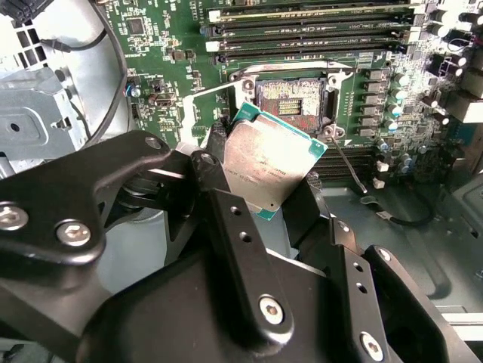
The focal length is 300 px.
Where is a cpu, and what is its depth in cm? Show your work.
Position in the image: (264, 162)
Endpoints: (226, 139), (297, 183)
Size in the image = sqrt((297 - 226)**2 + (183 - 139)**2) = 84 px
Actual size ~ 4.1 cm
Depth = focal length * actual size / size in the image = 300 * 4.1 / 84 = 14.6 cm
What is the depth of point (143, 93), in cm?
26.3
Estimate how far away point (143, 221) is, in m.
0.29
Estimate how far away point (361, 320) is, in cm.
7.1
